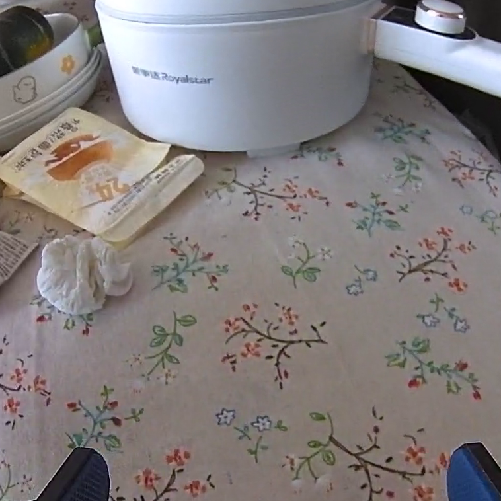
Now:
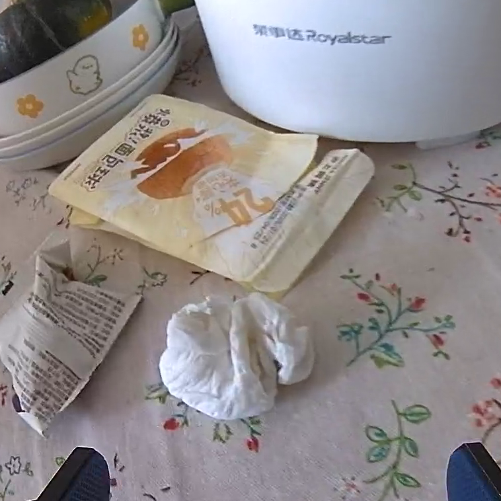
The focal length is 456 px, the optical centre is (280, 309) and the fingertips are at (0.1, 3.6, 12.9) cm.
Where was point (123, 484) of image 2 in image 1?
[6, 353]
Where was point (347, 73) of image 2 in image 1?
[187, 103]
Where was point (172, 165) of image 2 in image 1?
[72, 159]
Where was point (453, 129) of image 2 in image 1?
[267, 143]
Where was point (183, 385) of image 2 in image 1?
[47, 288]
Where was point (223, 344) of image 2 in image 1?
[72, 264]
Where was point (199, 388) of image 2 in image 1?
[56, 291]
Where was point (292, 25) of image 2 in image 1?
[153, 69]
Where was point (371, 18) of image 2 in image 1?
[201, 66]
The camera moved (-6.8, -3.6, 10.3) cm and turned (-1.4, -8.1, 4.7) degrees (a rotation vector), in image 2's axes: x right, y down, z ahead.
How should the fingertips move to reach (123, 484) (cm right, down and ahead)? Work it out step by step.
Match in image 1: (6, 353)
Lens distortion: large, but it mostly cancels out here
Without the rotation = (6, 353) rotated by (1.4, 8.1, -4.7) degrees = (91, 357)
Shift in y = 357 - 484 = -127 px
Pixels from centre = 357 - 309 = 48 px
Depth = (focal length * move down - pixels from centre * move ahead) / shift = (456 * (-3.6) - 48 * 10.3) / (-127) = (-1641.6 - 494.4) / (-127) = -2136 / (-127) = 16.8 cm
Right of the camera ~ -6.3 cm
Down from the camera ~ 7.1 cm
From the fingertips = (right, down, depth) - fingertips = (-6.3, 7.1, 16.8) - (0.1, 3.6, 12.9) = (-6.4, 3.5, 3.9) cm
Would closing now pinch that exact spot? no
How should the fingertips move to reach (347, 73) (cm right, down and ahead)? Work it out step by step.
Match in image 1: (187, 103)
Lens distortion: too large to triangulate
Depth by eye ~ 19.3 cm
Right of the camera ~ 3.2 cm
Down from the camera ~ -11.1 cm
From the fingertips = (right, down, depth) - fingertips = (3.2, -11.1, 19.3) - (0.1, 3.6, 12.9) = (3.1, -14.7, 6.4) cm
Would closing now pinch that exact spot? no
